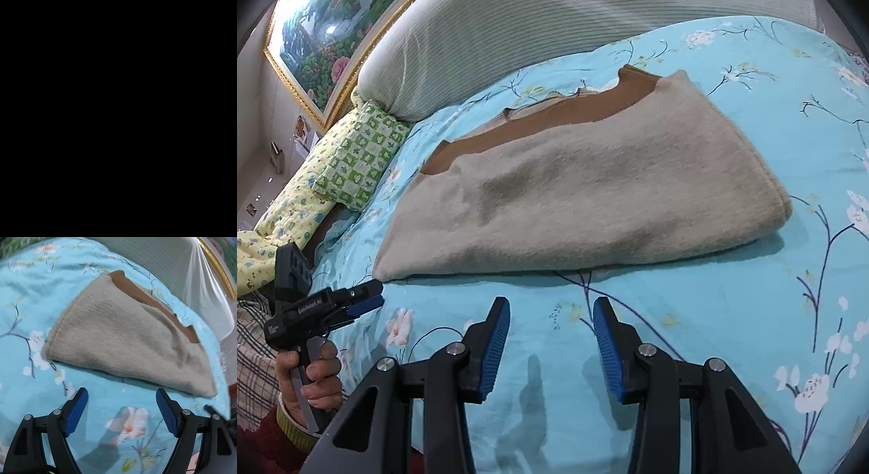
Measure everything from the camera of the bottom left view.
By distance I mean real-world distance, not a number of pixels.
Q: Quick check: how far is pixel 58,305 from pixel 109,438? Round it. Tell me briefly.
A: Approximately 20 cm.
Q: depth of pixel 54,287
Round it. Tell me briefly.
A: Close to 15 cm.
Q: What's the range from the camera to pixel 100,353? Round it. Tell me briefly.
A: Pixel 100,353 sits about 13 cm away.
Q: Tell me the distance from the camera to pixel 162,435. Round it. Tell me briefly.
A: It's 14 cm away.
